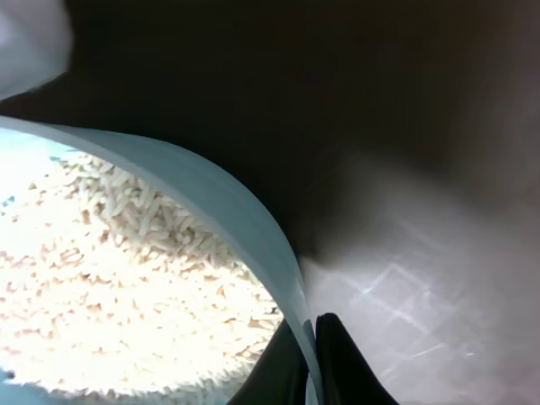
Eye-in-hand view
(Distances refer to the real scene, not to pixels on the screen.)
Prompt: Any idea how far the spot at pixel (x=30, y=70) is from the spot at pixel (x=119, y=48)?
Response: 28 mm

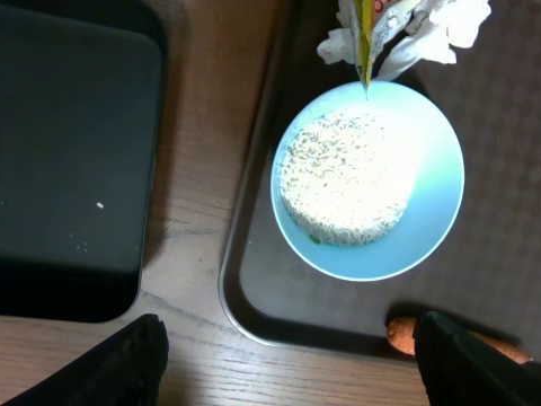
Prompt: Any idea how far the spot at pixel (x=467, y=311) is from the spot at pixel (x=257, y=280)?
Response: 173 mm

